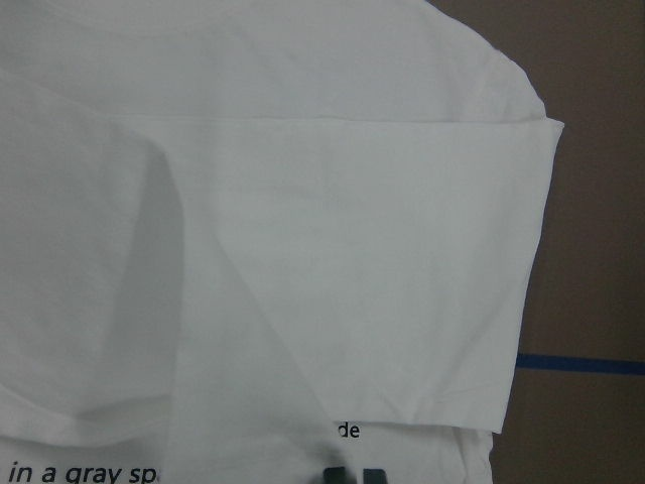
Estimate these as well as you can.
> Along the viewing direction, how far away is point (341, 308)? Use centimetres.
28 centimetres from the camera.
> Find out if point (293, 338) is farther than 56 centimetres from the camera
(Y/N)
N
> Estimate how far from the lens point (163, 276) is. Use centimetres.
Its depth is about 25 centimetres.
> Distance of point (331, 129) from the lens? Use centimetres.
That's 30 centimetres.
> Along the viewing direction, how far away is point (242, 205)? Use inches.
About 11 inches.
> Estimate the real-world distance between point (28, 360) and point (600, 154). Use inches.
I'd say 16 inches.
